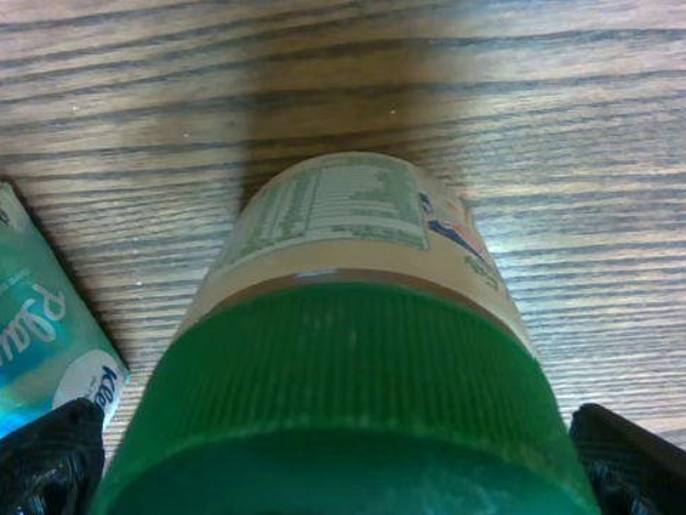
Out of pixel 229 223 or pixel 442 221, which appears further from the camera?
pixel 229 223

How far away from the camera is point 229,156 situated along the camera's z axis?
0.117 meters

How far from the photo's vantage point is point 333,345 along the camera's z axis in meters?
0.058

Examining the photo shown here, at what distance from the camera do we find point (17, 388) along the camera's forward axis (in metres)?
0.108

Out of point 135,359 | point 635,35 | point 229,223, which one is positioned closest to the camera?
point 635,35

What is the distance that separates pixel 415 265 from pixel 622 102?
0.244 ft

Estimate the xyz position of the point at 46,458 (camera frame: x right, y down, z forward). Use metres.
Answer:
(-0.050, 0.034, 0.077)

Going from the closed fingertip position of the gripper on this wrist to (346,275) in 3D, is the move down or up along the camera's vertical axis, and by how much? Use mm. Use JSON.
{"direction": "up", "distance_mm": 32}

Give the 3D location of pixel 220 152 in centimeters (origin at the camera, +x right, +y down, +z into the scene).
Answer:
(-3.1, -2.6, 11.7)

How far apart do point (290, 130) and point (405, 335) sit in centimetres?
7.0

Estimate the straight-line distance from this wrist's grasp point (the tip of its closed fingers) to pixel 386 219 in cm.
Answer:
4.3

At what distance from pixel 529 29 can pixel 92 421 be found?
4.83 inches

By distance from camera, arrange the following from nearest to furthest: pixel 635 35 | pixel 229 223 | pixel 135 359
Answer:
pixel 635 35
pixel 229 223
pixel 135 359

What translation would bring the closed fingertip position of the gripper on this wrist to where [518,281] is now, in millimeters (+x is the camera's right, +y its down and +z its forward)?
(50, -28, 38)

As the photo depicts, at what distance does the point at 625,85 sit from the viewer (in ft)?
0.346

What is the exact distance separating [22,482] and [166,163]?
2.97 inches

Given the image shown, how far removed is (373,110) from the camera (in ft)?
0.362

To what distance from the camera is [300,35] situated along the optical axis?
10.3cm

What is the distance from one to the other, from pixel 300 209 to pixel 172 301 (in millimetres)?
70

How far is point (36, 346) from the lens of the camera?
0.382ft

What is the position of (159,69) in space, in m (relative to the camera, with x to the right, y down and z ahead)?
(-0.043, -0.044, 0.108)

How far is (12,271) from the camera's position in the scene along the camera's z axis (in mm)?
115

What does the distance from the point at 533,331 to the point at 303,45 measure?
0.104m

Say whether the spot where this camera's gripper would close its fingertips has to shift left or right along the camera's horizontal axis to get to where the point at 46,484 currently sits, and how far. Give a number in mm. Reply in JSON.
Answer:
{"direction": "left", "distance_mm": 51}

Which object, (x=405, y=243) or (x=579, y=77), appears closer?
(x=405, y=243)

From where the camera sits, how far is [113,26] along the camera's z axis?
0.103 metres

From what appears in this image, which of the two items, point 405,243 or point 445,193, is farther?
point 445,193
